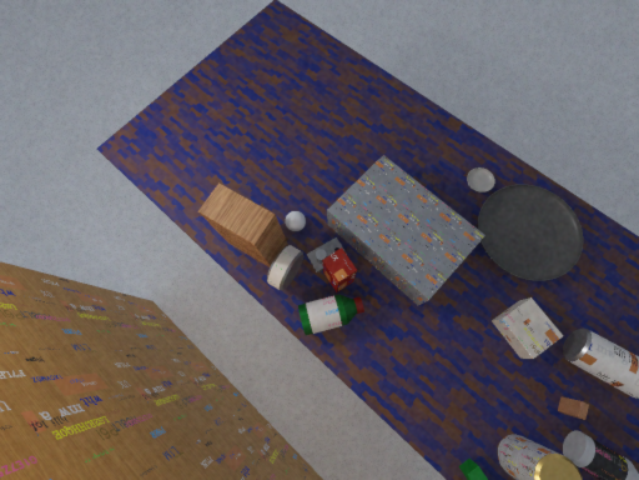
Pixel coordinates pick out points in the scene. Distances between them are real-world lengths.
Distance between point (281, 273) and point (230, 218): 14 centimeters
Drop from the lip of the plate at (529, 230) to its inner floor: 2 centimeters
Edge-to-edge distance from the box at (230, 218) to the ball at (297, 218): 3 centimeters
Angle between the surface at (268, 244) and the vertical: 0 degrees
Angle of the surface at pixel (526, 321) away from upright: 90 degrees
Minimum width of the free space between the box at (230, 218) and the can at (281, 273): 1 centimeter
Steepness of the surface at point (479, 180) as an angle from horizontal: 0 degrees
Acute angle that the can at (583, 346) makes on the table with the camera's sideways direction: 31 degrees
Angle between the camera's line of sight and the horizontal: 72 degrees
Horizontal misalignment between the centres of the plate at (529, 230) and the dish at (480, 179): 14 centimeters
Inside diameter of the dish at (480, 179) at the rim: 6 centimeters
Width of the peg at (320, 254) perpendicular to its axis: 2 centimeters
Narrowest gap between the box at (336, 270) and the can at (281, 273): 5 centimeters
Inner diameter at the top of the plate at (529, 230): 20 centimeters
